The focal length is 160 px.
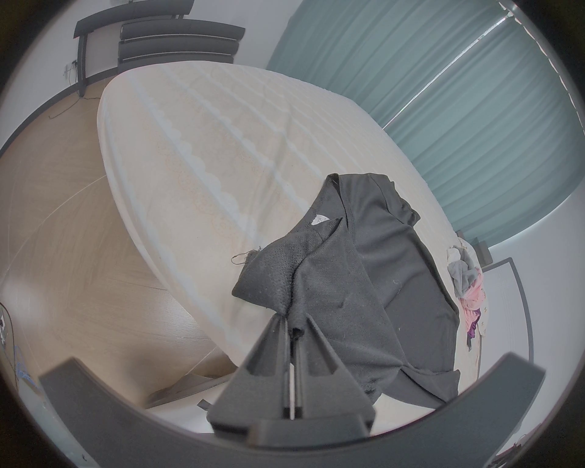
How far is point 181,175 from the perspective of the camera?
5.13 inches

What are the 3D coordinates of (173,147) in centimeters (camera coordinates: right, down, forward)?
(-13.1, -9.6, 13.5)

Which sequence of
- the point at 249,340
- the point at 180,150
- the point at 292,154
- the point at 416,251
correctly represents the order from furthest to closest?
the point at 416,251
the point at 292,154
the point at 180,150
the point at 249,340

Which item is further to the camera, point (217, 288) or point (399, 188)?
point (399, 188)

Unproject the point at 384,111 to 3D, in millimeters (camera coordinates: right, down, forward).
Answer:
(853, -1129, 1102)

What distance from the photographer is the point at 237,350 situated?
0.382 ft

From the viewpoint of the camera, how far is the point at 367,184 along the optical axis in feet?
0.987

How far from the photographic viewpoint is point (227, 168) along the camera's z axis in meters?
0.159

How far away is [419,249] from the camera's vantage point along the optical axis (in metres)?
0.314

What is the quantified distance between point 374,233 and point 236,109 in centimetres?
30.8

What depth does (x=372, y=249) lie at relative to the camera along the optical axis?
21.8 cm

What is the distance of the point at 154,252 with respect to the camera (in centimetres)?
11.8

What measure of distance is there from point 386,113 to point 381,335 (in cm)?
173.2

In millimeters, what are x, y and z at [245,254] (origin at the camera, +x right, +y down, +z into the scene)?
(-40, 18, 133)

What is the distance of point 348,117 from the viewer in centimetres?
53.8

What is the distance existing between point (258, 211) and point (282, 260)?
58mm

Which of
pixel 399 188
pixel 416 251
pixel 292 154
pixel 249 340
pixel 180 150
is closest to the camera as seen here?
pixel 249 340

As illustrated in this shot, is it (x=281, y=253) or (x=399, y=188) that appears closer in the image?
(x=281, y=253)

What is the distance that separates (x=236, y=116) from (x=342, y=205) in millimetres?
215

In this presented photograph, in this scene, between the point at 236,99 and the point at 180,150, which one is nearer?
the point at 180,150

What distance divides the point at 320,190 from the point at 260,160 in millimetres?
92

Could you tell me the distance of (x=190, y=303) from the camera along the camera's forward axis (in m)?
0.118

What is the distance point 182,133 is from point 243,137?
79mm
